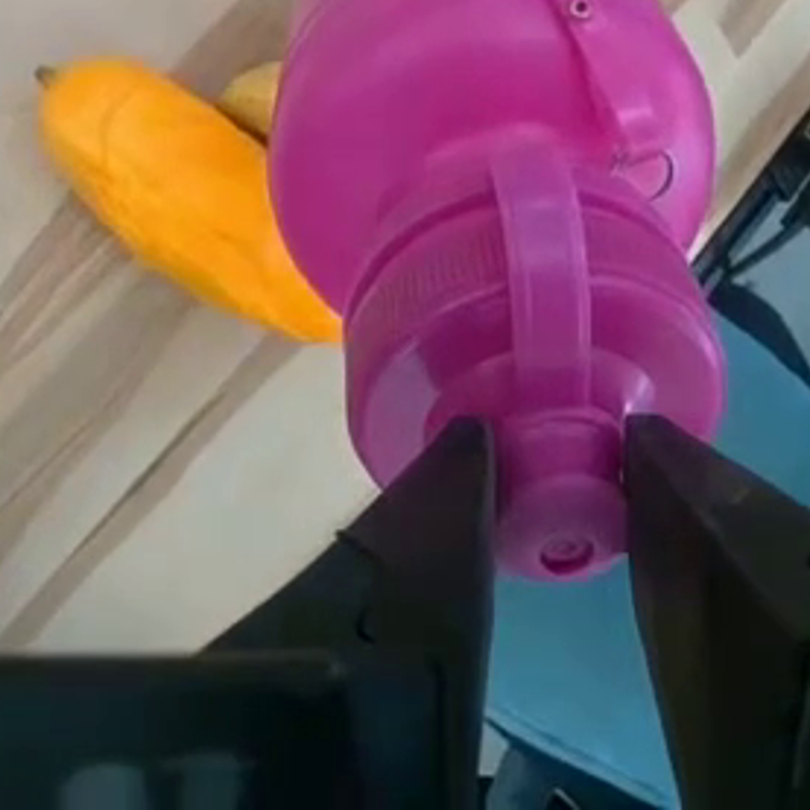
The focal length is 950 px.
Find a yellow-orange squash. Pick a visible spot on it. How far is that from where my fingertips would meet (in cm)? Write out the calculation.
Where the fingertips would meet: at (564, 458), depth ≈ 11.0 cm
Yellow-orange squash: at (162, 165), depth ≈ 27.0 cm
Forward = object depth − fingertip depth = 27.0 − 11.0 = 16.0 cm
Right of the fingertips ≈ -10.0 cm
Down from the fingertips ≈ -5.6 cm
Straight-line distance = √(forward² + right² + down²) = √(16.0² + (-10.0)² + (-5.6)²) = 19.7 cm
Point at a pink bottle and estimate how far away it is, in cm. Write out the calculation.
Pixel: (492, 112)
Edges: (270, 176), (711, 157)
Span in pixels = √((711 − 270)² + (176 − 157)²) = 441 px
Actual span ≈ 6.7 cm
Distance = focal length × actual span / span in pixels = 950 × 6.7 / 441 = 14.4 cm
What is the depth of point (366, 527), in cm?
7.5
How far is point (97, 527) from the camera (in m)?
0.334
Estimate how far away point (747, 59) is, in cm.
46.0
